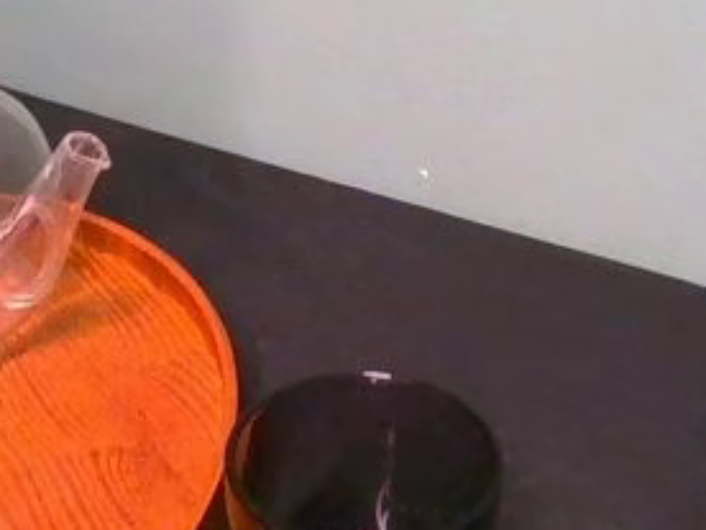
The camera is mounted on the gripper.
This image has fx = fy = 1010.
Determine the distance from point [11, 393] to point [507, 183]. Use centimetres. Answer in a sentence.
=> In the real scene, point [11, 393] and point [507, 183] are separated by 24 cm, point to point.
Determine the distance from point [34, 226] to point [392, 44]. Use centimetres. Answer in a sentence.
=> In the real scene, point [34, 226] and point [392, 44] are separated by 20 cm, point to point.
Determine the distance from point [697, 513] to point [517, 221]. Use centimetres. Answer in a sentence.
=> In the real scene, point [697, 513] and point [517, 221] are separated by 20 cm, point to point.
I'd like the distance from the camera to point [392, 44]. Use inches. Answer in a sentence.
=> Point [392, 44] has a depth from the camera of 18 in.
